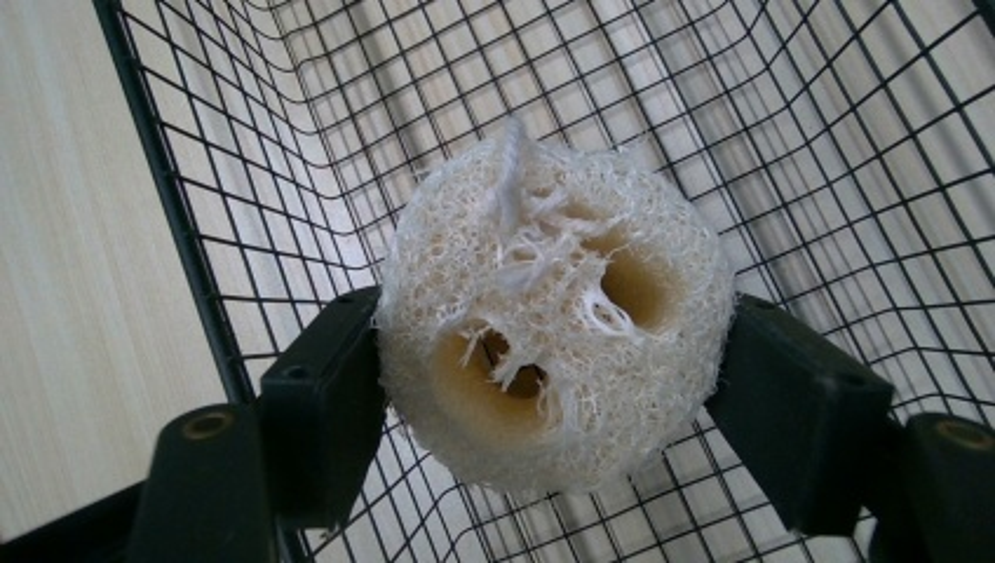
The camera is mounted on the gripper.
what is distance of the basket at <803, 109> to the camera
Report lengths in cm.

16

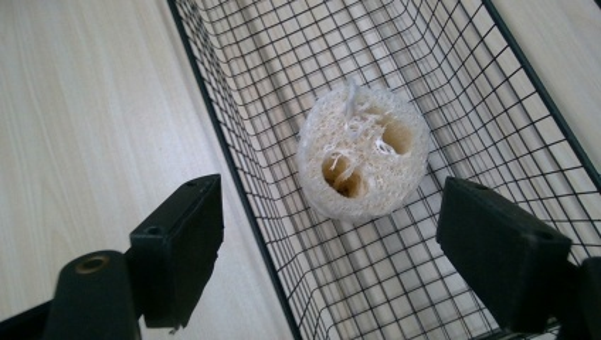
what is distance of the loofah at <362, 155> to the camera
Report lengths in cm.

14

